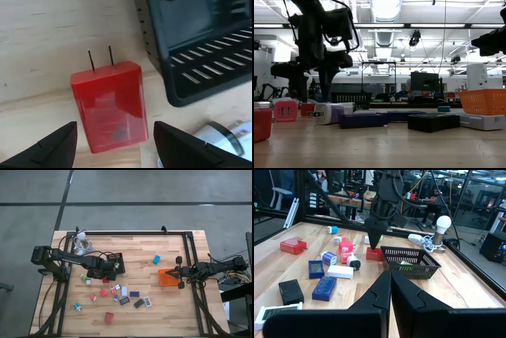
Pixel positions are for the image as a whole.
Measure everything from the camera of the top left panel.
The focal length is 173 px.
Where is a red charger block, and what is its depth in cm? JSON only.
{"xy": [110, 106], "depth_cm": 11.0}
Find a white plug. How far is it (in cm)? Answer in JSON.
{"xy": [227, 141], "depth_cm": 13.7}
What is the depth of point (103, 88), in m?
0.106
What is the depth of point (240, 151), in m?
0.138
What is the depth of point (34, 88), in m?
0.127
